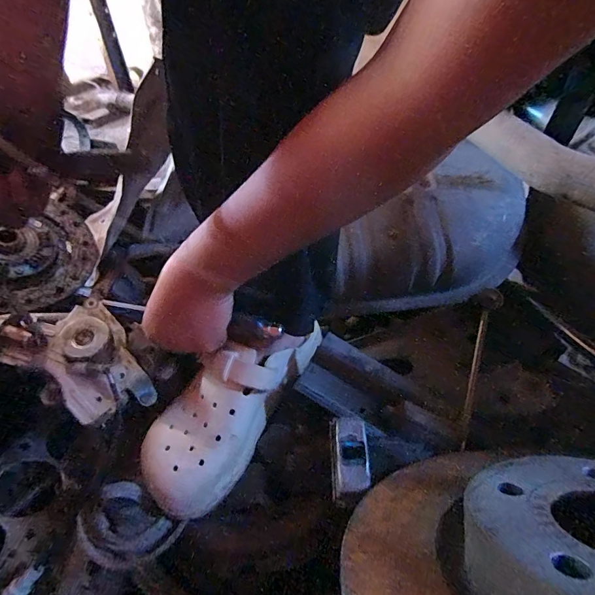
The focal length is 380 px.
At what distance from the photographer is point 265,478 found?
1.232 ft

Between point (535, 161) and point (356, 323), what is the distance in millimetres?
263

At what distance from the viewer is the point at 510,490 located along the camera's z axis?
0.795ft

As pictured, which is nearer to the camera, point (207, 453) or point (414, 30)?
point (414, 30)

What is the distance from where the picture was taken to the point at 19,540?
385 millimetres

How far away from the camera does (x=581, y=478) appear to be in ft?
0.813

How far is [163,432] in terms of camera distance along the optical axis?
0.369m

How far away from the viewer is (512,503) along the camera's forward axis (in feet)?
0.755

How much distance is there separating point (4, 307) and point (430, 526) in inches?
18.46

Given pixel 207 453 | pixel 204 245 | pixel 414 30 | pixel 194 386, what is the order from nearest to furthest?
pixel 414 30, pixel 204 245, pixel 207 453, pixel 194 386

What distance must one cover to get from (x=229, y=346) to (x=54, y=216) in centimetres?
32.1

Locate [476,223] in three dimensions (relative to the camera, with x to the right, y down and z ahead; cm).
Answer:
(21.9, -9.0, 46.4)

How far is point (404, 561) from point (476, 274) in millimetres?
363

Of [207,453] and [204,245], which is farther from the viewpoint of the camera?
[207,453]

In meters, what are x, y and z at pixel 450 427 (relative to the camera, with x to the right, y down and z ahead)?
(0.153, 0.130, 0.380)

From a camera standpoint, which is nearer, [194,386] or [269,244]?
[269,244]

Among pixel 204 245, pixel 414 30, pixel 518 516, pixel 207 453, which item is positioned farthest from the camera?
pixel 207 453

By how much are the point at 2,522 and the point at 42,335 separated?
0.669 ft

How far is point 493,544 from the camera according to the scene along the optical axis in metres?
0.202

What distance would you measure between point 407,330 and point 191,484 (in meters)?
0.306

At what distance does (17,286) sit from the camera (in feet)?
1.447

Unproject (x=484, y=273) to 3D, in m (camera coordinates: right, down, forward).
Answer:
(0.242, -0.031, 0.493)

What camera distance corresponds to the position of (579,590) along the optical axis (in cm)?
16.7
